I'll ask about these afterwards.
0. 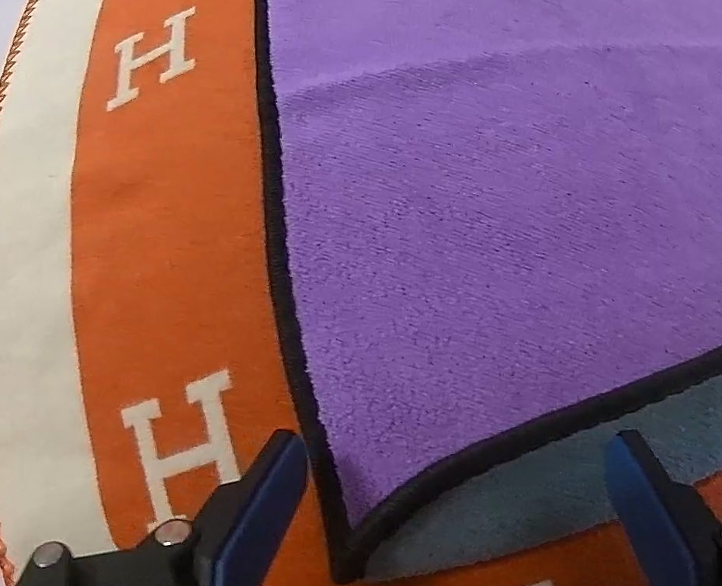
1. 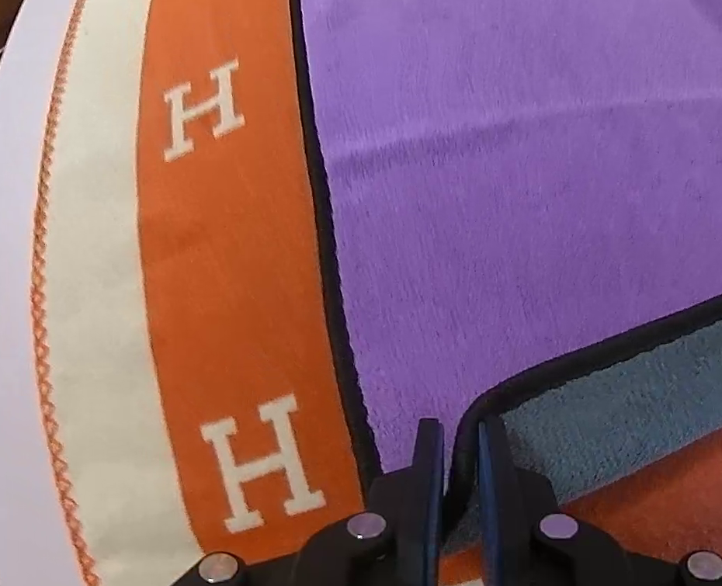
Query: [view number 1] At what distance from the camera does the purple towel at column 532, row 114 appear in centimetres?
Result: 19.0
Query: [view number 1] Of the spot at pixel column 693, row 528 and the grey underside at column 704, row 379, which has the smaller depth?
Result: grey underside at column 704, row 379
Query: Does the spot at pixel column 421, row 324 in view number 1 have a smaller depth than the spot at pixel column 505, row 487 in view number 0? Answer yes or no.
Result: no
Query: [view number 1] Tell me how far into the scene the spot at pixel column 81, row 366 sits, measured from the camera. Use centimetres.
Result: 20.4
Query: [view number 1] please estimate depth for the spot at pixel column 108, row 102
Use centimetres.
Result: 23.9
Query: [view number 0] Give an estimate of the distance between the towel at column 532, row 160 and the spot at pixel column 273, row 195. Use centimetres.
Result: 8.7
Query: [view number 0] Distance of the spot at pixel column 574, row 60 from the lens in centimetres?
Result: 15.6
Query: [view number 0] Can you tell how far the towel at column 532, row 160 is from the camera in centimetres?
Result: 14.7
